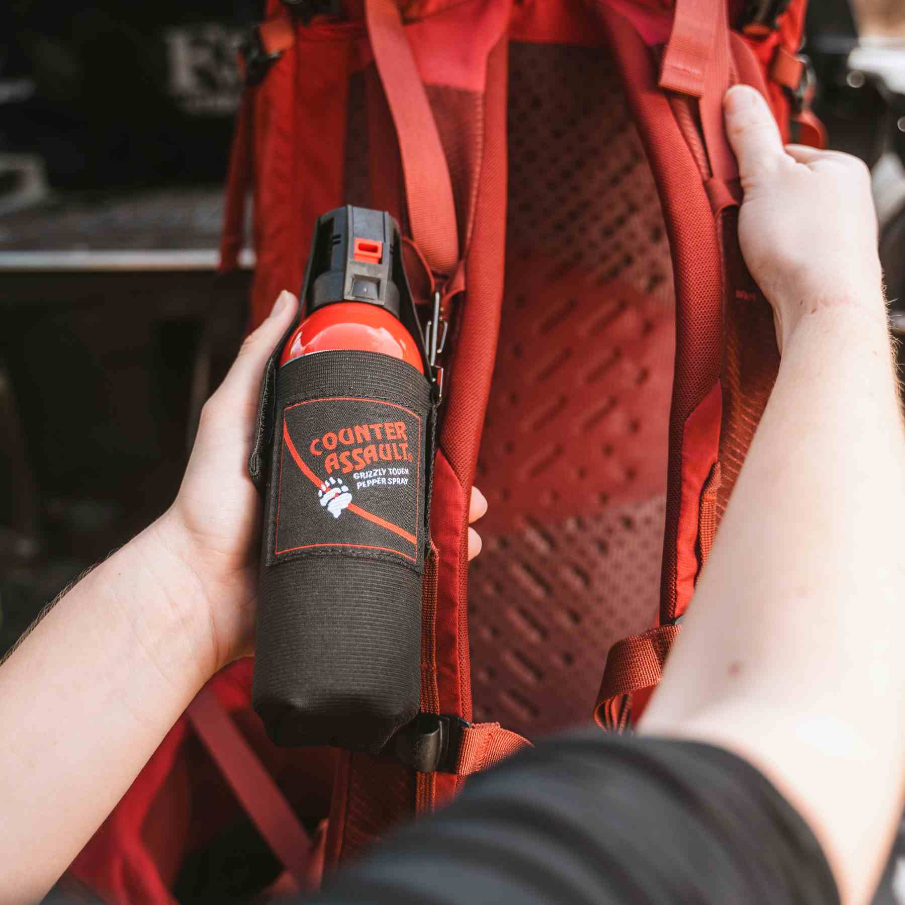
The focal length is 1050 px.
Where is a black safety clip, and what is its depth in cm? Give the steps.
Location: (431, 742)
Edges: (398, 757), (470, 725)
Size in the image = sqrt((470 - 398)**2 + (757 - 725)**2) = 79 px
True size ~ 3.5 cm
Distance from the camera = focal length * true size / size in the image = 1050 * 3.5 / 79 = 46.5 cm
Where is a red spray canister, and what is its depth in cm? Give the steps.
Location: (344, 501)
Edges: (335, 740), (362, 211)
Size in the image = sqrt((362 - 335)**2 + (740 - 211)**2) = 530 px
True size ~ 22.0 cm
Distance from the camera = focal length * true size / size in the image = 1050 * 22.0 / 530 = 43.6 cm
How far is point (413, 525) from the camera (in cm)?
44.1
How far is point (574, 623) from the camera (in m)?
0.63
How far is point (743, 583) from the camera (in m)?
0.35
